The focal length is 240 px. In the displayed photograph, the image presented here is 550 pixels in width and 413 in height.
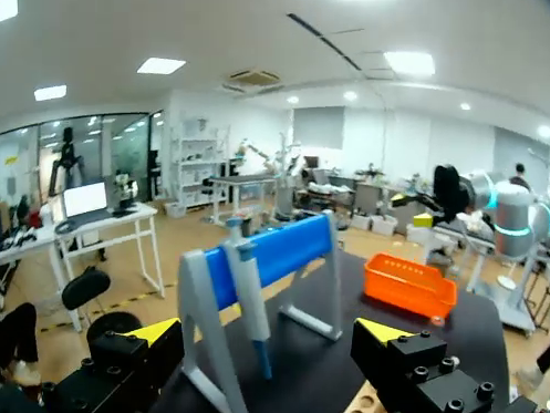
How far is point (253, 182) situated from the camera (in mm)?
3448

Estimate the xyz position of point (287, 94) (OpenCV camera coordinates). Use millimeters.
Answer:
(285, -2513, 4844)

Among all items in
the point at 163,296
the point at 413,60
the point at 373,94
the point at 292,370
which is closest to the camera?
the point at 292,370

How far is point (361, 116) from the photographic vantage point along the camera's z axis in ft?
16.82

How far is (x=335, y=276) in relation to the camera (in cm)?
43.2

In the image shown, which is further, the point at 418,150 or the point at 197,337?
the point at 418,150

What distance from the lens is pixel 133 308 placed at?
1.51 meters

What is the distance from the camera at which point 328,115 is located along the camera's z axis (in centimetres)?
571.4

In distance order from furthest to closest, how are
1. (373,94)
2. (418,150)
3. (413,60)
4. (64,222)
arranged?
1. (418,150)
2. (373,94)
3. (413,60)
4. (64,222)

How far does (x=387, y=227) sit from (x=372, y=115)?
2907 mm

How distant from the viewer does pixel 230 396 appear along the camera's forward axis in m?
0.22

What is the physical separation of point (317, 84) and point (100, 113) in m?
4.69

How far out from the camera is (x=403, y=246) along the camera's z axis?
10.287 ft

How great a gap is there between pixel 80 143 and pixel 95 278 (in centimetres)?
483.7

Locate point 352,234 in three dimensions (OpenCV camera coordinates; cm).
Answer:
(122.6, 41.7, 356.4)

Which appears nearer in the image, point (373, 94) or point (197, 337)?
point (197, 337)

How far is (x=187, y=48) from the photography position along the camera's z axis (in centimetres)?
242.4

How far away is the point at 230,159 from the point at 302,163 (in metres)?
2.23

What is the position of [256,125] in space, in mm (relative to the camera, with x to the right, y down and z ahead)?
(-462, -2082, 5777)

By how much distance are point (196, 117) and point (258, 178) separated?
2.10m

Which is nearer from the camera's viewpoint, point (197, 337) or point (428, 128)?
point (197, 337)

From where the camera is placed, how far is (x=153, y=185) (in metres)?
5.33

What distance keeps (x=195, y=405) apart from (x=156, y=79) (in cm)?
461.2
